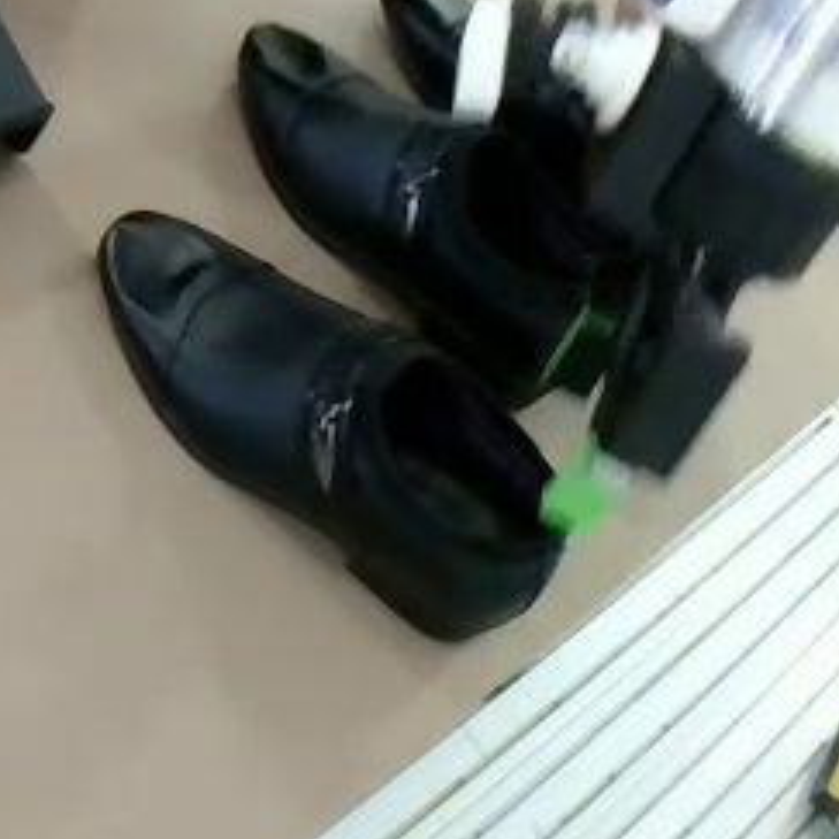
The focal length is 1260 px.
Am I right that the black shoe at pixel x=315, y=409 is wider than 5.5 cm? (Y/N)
Y

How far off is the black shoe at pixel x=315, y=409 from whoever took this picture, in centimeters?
55.2 cm

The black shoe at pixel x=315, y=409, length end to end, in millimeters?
271 mm

